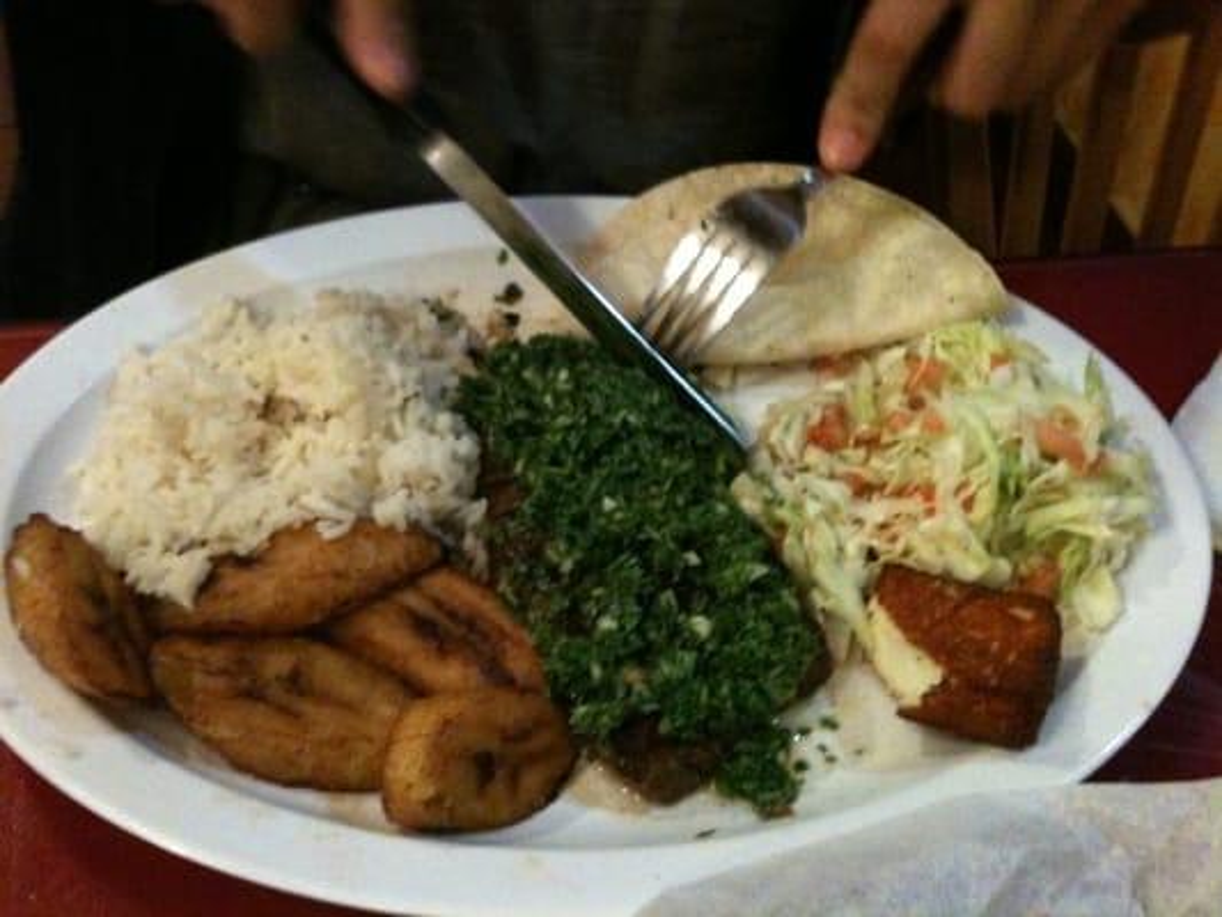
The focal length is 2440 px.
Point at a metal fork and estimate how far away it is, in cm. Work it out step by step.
Location: (723, 264)
Endpoints: (654, 342), (810, 170)
Apparent span = sqrt((810 - 654)^2 + (342 - 170)^2) = 232 px
Physical span: about 6.9 cm
Depth = focal length * physical span / apparent span = 2440 * 6.9 / 232 = 72.6 cm
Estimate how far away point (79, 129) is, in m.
0.816
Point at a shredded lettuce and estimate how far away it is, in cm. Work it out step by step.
Location: (950, 477)
Endpoints: (748, 468), (1152, 487)
Apparent span = sqrt((1152 - 748)^2 + (487 - 468)^2) = 404 px
Physical span: about 11.3 cm
Depth = focal length * physical span / apparent span = 2440 * 11.3 / 404 = 68.2 cm
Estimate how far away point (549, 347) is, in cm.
71.7
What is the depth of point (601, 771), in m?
0.626
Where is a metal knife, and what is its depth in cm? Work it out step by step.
Location: (535, 248)
Endpoints: (324, 46), (746, 445)
Apparent span = sqrt((746 - 324)^2 + (445 - 46)^2) = 581 px
Physical span: about 16.7 cm
Depth = focal length * physical span / apparent span = 2440 * 16.7 / 581 = 70.1 cm
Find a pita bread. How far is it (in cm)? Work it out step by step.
Location: (817, 278)
Endpoints: (588, 246), (1005, 292)
Apparent span = sqrt((1005 - 588)^2 + (292 - 246)^2) = 420 px
Physical span: about 12.8 cm
Depth = focal length * physical span / apparent span = 2440 * 12.8 / 420 = 74.4 cm
